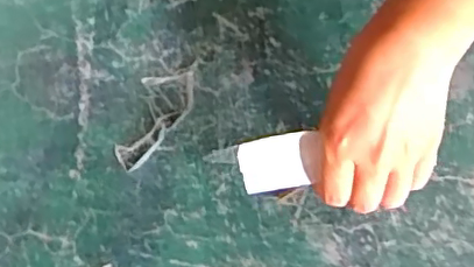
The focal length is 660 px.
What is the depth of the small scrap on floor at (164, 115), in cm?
50.2
